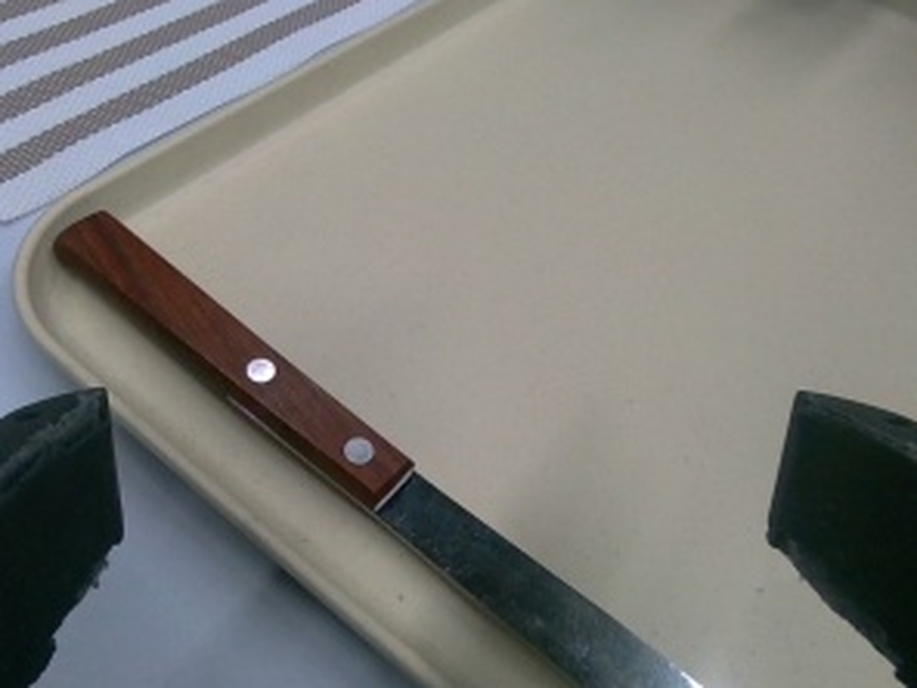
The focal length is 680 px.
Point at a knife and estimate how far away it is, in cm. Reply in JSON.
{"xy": [627, 680], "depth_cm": 12.1}
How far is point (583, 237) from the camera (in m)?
0.20
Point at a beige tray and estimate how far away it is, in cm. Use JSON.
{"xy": [590, 218], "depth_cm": 20.2}
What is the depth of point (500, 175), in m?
0.21
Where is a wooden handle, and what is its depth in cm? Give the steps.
Position in the image: (246, 367)
Opposite edges: (213, 378), (250, 333)
Size in pixels = √((250 - 213)² + (378 - 333)²) = 58 px
Physical size ≈ 1.3 cm
Depth = focal length · physical size / size in pixels = 680 · 1.3 / 58 = 15.2 cm
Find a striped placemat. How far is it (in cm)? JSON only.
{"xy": [20, 88], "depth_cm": 20.5}
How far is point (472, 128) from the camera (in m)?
0.22
